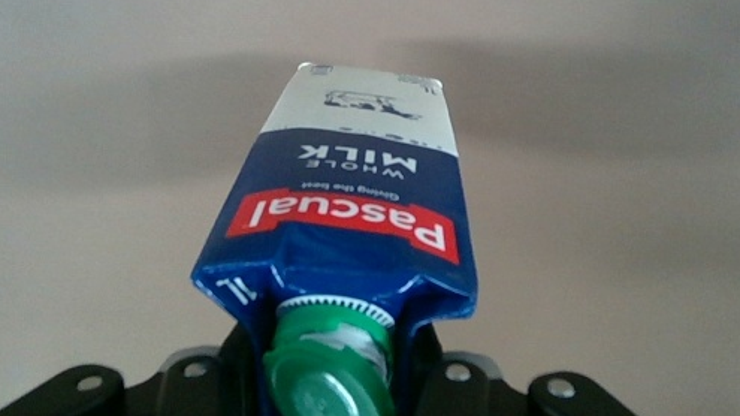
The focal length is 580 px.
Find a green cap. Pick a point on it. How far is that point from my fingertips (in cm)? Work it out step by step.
Where the fingertips would meet: at (339, 345), depth ~ 16.4 cm
Green cap: at (329, 397), depth ~ 11.8 cm
Forward = object depth - fingertip depth = 11.8 - 16.4 = -4.6 cm
Right of the fingertips ~ 0.1 cm
Down from the fingertips ~ -0.7 cm
Straight-line distance = sqrt(forward**2 + right**2 + down**2) = sqrt((-4.6)**2 + 0.1**2 + (-0.7)**2) = 4.7 cm
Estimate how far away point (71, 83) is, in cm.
44.9
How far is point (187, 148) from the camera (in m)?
0.467
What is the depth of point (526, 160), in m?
0.466
